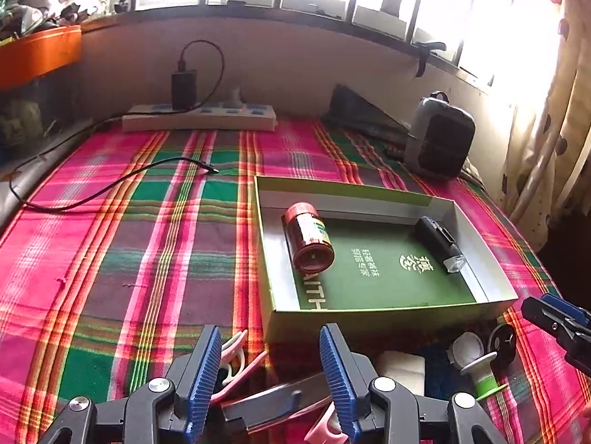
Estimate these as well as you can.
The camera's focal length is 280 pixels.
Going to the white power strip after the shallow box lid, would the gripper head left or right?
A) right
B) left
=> B
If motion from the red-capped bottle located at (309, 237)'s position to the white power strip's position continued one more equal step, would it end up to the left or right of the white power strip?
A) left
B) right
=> A
